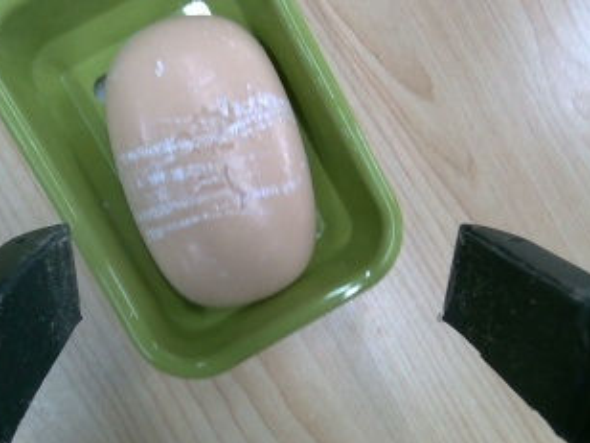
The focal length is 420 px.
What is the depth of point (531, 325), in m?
0.07
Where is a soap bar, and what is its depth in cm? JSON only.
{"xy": [213, 167], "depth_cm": 12.0}
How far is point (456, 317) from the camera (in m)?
0.09
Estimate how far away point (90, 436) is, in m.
0.16
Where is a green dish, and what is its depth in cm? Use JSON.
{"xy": [46, 43], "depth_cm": 13.4}
